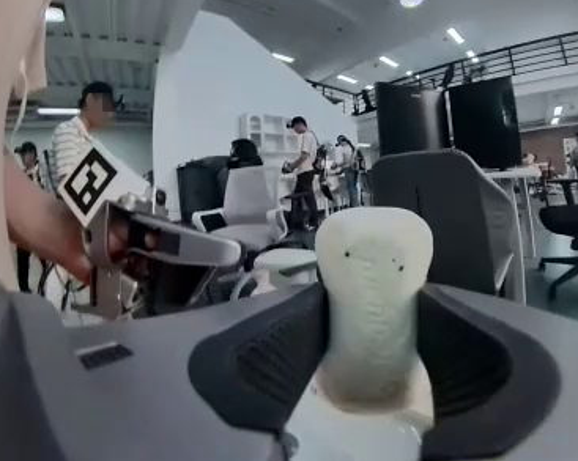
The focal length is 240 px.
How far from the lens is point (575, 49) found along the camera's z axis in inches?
60.55

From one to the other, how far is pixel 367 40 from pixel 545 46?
205.54 inches

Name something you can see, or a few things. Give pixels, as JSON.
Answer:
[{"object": "soap", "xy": [372, 295]}]

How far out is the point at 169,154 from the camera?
2769 mm

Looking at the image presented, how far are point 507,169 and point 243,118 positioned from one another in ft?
12.051

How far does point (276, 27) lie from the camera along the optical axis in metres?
6.003

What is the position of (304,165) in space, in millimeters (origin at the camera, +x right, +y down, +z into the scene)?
(194, -877, 3238)

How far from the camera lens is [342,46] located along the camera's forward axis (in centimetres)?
642.8

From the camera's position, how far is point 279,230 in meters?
1.668

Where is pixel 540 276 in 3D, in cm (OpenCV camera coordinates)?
(158.9, 43.6, 104.3)

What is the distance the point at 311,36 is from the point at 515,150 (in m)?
8.386

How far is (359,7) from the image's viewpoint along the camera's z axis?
15.578 ft

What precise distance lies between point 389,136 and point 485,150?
517 millimetres

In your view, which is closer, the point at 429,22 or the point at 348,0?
the point at 429,22

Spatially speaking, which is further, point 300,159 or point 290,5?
point 290,5

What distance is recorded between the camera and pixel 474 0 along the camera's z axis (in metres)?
2.766

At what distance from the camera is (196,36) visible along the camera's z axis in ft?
9.463

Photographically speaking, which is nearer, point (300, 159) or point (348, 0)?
point (300, 159)
